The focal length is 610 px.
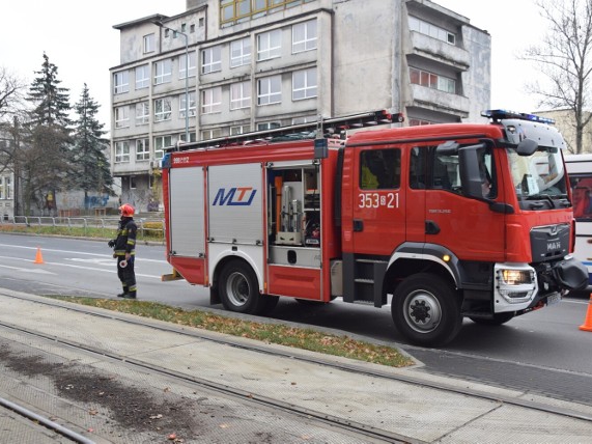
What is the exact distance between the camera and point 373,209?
840cm

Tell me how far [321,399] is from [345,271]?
3.40 m

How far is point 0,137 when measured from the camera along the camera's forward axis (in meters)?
50.6

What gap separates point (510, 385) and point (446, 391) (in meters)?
0.83

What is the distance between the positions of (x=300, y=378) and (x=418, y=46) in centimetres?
3737

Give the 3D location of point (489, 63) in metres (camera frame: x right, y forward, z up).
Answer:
(15.99, 49.79, 13.04)

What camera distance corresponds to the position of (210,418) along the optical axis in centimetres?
509

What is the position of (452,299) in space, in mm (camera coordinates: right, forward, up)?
(1988, 7673, -981)

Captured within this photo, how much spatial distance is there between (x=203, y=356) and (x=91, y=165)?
65397 mm

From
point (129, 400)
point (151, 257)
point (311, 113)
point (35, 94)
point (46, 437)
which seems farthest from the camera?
point (35, 94)

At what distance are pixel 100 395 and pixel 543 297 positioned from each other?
17.9 ft

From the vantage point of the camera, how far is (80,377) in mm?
6256

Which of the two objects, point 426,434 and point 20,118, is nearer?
point 426,434

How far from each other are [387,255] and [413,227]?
57cm

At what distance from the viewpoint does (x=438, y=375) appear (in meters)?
6.51

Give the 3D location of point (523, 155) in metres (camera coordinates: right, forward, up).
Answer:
(2.70, 7.17, 0.80)

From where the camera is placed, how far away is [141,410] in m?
5.29

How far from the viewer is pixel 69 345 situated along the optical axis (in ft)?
24.9

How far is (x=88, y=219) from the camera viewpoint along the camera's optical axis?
39773mm

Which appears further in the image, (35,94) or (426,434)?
(35,94)

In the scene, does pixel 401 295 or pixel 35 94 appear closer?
pixel 401 295

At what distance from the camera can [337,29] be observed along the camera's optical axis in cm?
4264

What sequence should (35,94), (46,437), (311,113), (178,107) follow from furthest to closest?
(35,94)
(178,107)
(311,113)
(46,437)
